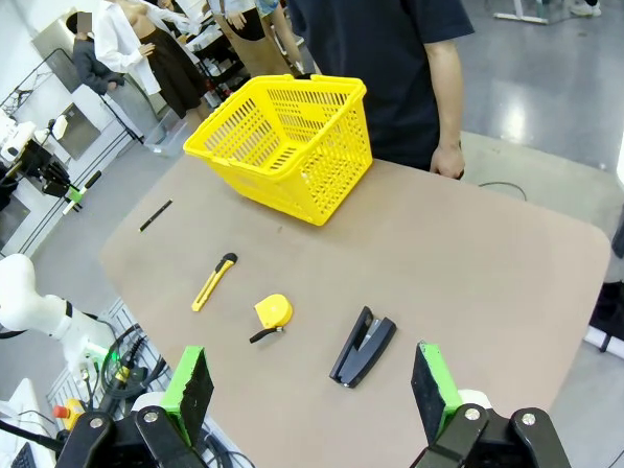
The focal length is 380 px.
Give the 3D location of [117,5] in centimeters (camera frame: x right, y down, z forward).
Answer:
(-119.5, -141.1, 182.3)

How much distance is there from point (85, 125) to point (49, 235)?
4.412ft

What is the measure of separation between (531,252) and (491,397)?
0.234 meters

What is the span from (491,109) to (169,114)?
2.903 m

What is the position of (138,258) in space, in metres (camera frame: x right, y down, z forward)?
(-0.467, 0.066, 0.951)

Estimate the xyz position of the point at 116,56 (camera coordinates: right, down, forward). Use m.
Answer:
(-1.177, -1.071, 1.907)

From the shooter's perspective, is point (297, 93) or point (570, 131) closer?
point (297, 93)

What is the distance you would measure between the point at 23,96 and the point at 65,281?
2.141 m

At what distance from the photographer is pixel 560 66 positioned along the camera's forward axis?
6.717ft

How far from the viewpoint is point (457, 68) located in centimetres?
73.5

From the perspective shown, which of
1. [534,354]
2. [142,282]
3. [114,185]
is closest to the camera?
[534,354]

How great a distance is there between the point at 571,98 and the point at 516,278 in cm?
207.1

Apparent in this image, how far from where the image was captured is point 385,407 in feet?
1.587

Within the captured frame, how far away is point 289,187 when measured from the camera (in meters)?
0.641

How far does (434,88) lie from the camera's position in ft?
2.571

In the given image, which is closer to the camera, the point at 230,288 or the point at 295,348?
the point at 295,348

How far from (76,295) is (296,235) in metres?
2.729

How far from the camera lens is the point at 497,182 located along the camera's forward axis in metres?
1.735

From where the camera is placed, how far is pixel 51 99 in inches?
131.18

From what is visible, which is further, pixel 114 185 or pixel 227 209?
pixel 114 185

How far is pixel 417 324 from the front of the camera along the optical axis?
1.777 feet

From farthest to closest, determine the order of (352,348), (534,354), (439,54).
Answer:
(439,54)
(352,348)
(534,354)

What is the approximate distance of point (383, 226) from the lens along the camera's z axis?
0.679 metres
